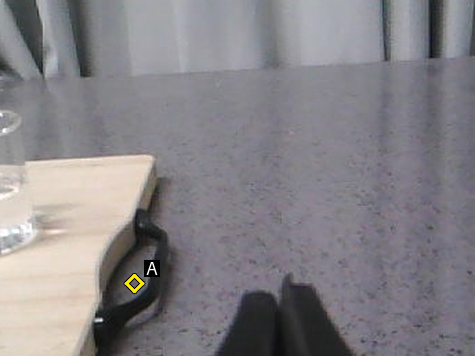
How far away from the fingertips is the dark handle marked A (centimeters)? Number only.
23.2
